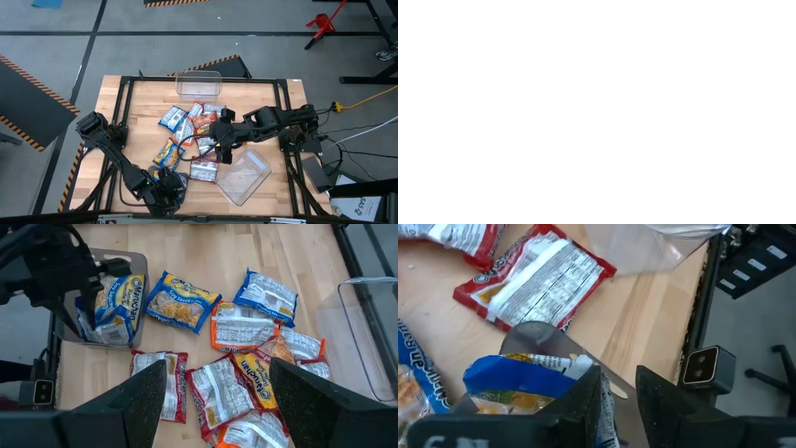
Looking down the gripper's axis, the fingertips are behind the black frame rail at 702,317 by 199 mm.
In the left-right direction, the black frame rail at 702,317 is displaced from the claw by 145 mm to the right.
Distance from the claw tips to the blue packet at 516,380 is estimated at 51 mm.
